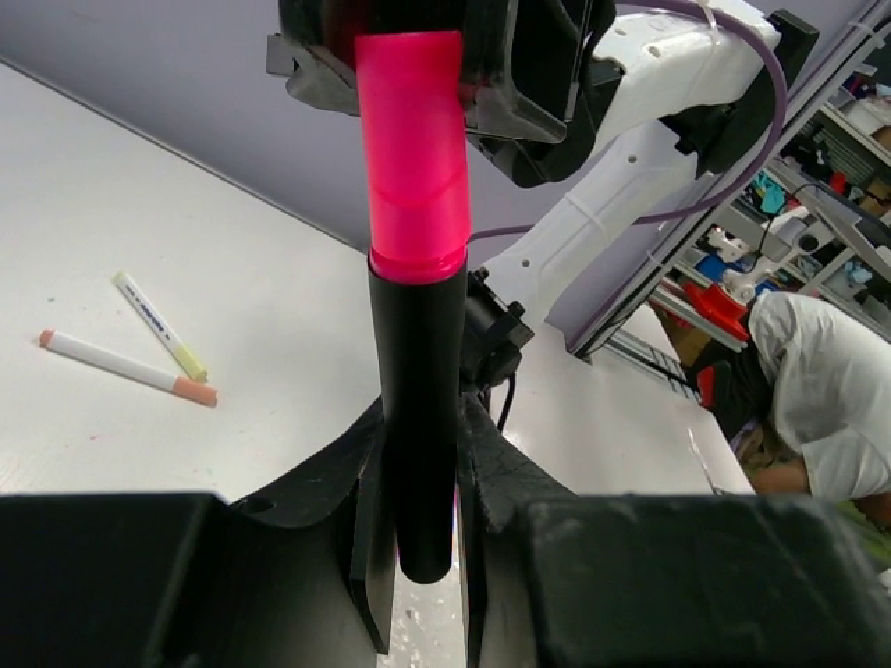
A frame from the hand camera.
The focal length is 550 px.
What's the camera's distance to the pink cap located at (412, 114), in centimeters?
7.0
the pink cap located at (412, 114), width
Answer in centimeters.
1.4
